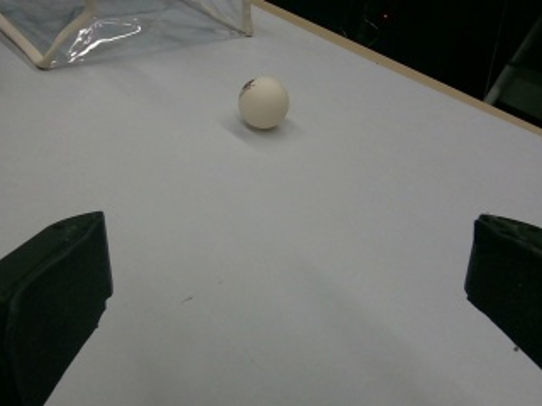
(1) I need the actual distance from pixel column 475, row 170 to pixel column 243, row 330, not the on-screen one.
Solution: 24.5 centimeters.
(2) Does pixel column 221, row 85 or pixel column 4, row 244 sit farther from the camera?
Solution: Pixel column 221, row 85.
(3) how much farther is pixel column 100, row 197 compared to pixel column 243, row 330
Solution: 4.4 centimeters.
